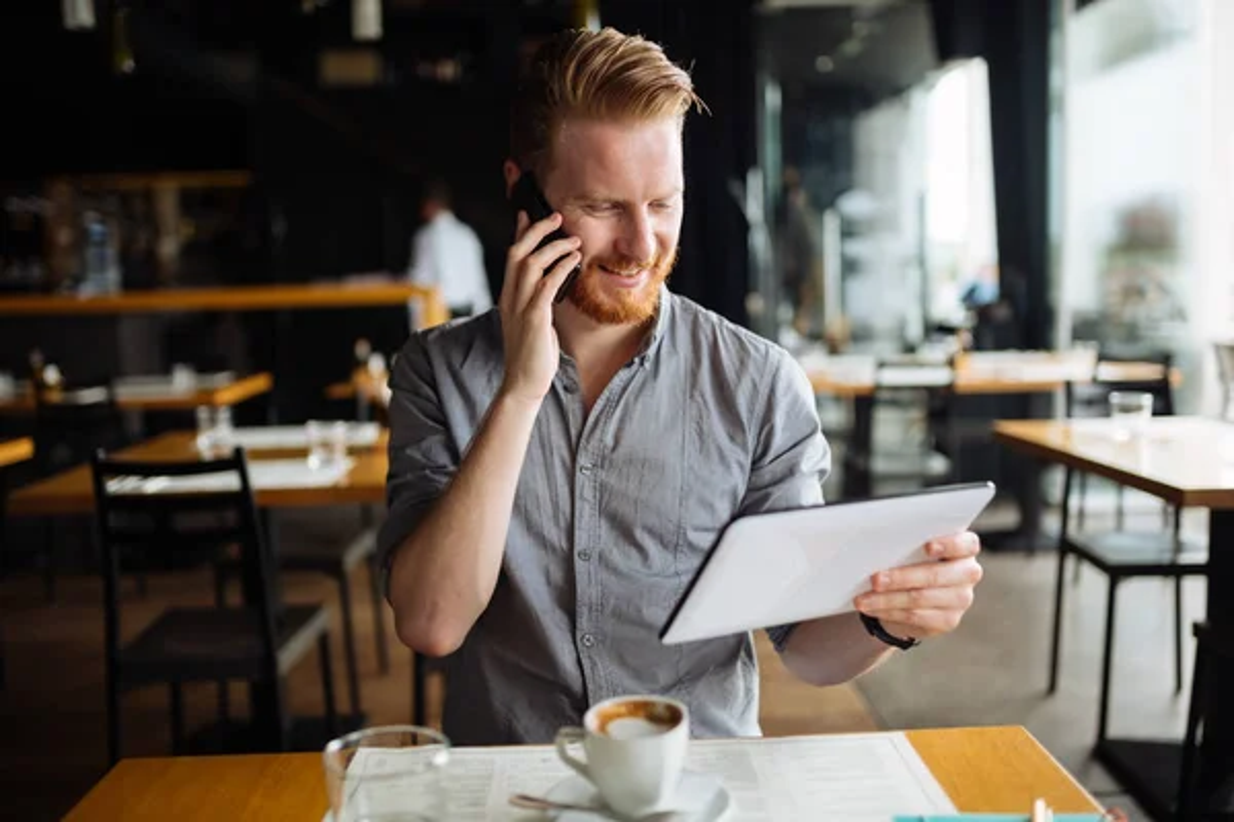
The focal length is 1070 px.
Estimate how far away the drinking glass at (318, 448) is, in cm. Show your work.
Opposite edges: (315, 420), (316, 470)
Actual size ≈ 14.4 cm
Apparent size = √((316 - 315)² + (470 - 420)²) = 50 px
Depth = focal length × actual size / apparent size = 1070 × 14.4 / 50 = 308.2 cm
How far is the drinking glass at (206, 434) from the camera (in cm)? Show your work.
Opposite edges: (204, 405), (205, 458)
Actual size ≈ 16.4 cm
Apparent size = √((205 - 204)² + (458 - 405)²) = 53 px
Depth = focal length × actual size / apparent size = 1070 × 16.4 / 53 = 331.1 cm
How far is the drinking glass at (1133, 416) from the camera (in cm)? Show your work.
Opposite edges: (1131, 391), (1131, 441)
Actual size ≈ 14.2 cm
Apparent size = 441 - 391 = 50 px
Depth = focal length × actual size / apparent size = 1070 × 14.2 / 50 = 303.9 cm
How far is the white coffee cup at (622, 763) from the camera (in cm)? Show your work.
Opposite edges: (555, 746), (687, 746)
Actual size ≈ 10.4 cm
Apparent size = 687 - 555 = 132 px
Depth = focal length × actual size / apparent size = 1070 × 10.4 / 132 = 84.3 cm
